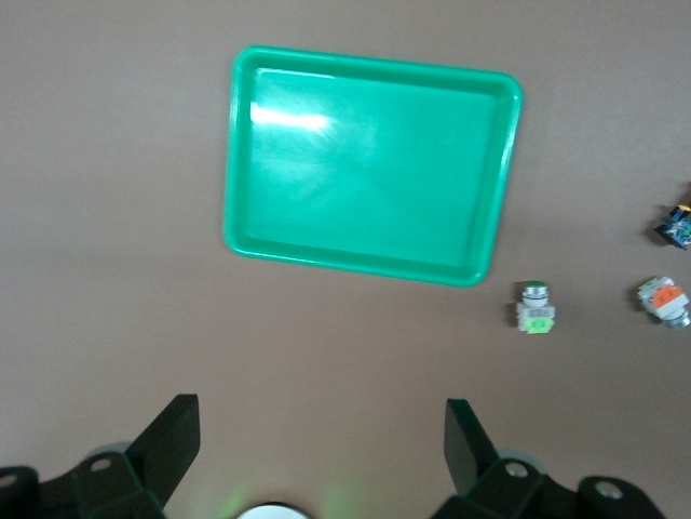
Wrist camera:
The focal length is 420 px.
> which way to nudge the arm for the green tray near (368,164), left or right
right
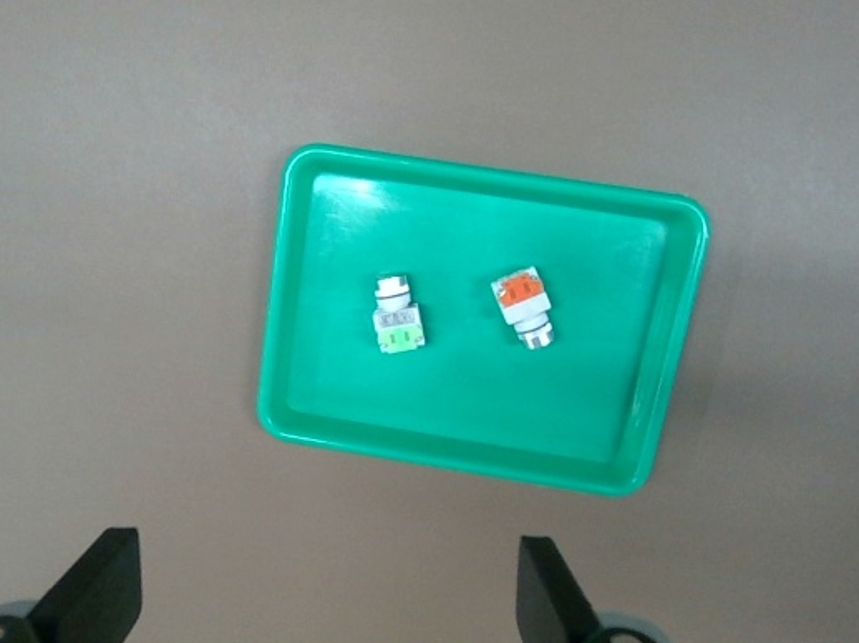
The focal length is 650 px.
> which way to nudge the arm for the green tray near (566,415), left or right
right
